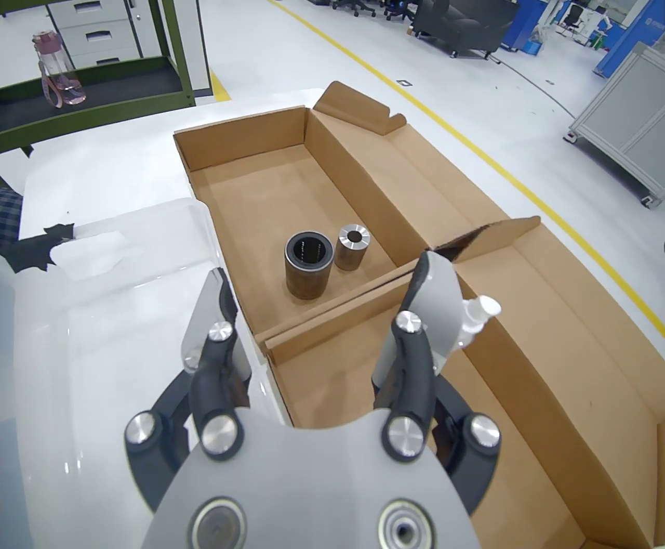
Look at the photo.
Operator: How far apart, point to point, are the dark steel bushing @ <307, 265> and the smaller grey metal cylinder @ <353, 246> in millimetres? Format: JSON
Robot: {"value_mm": 69}
Operator: quick q: the smaller grey metal cylinder @ <353, 246> under 140 millimetres from the cam? Format: JSON
Robot: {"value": false}
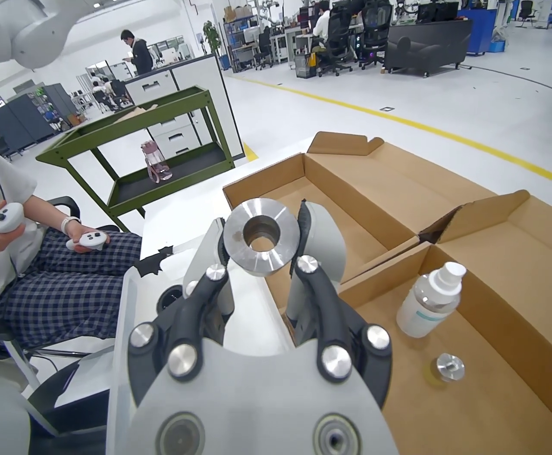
Operator: How far apart, point to point, are the small white bottle @ <431, 300> and the small metal fitting @ <450, 367> in millimetres? Format: JSON
Robot: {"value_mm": 73}
Operator: quick q: the green shelf cart @ <133, 125> under 500 millimetres from the cam? Format: JSON
Robot: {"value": false}
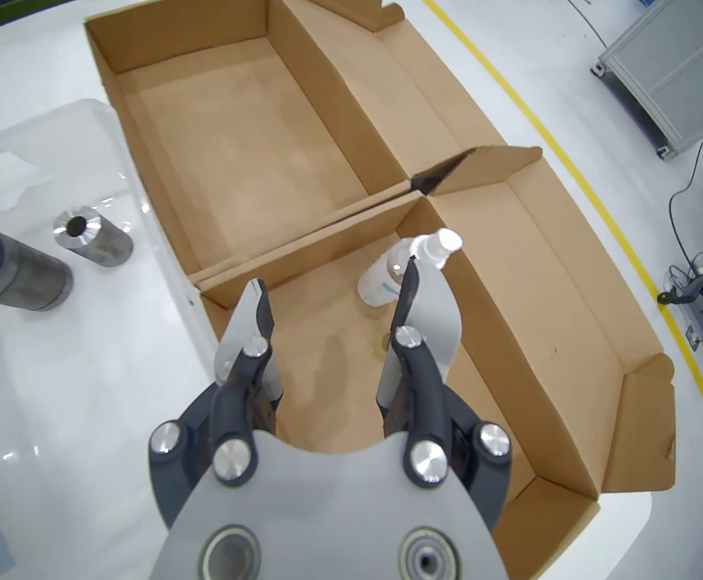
Operator: How far apart, point to point, are pixel <278, 244> and the bottle @ <378, 282> in millimetres? Format: JSON
Robot: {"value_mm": 88}
Operator: quick q: the bottle @ <378, 282> under 100 millimetres from the cam? Format: JSON
Robot: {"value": false}
